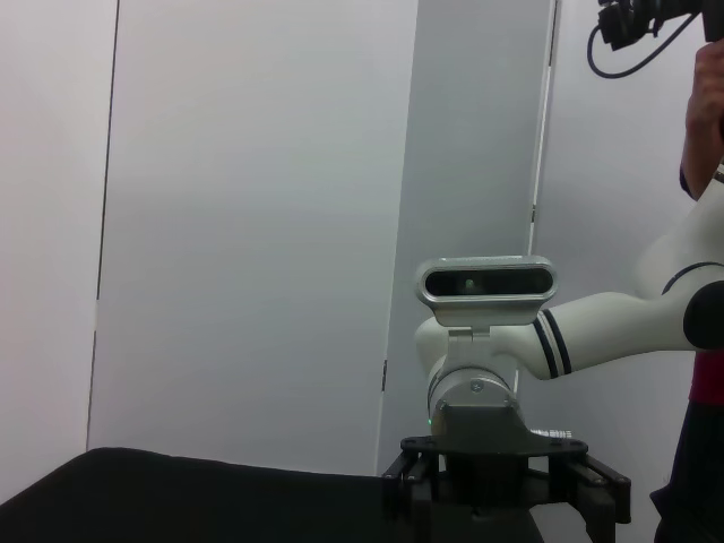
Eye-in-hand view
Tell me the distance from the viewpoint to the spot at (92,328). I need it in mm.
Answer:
898
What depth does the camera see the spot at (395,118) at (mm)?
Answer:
880
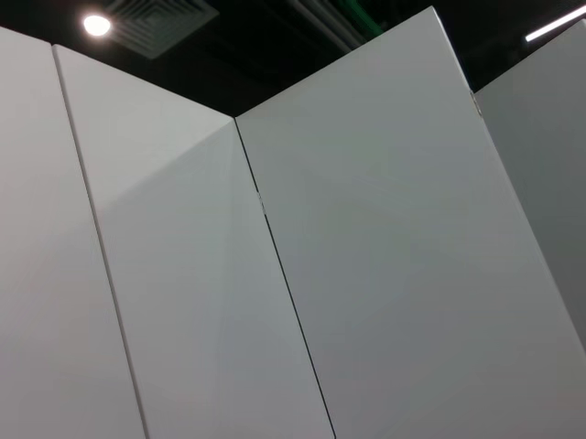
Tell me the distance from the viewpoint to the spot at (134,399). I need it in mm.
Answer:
568
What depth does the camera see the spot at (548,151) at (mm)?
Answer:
1250
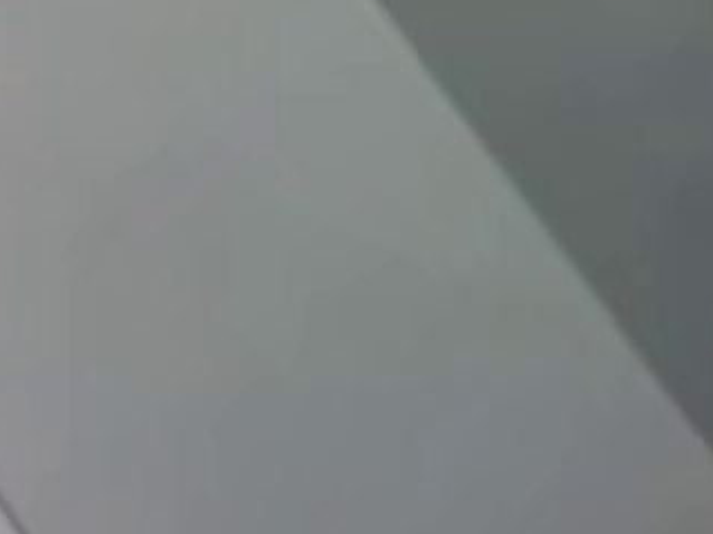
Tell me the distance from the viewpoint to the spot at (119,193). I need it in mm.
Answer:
820
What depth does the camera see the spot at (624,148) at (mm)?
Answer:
1264
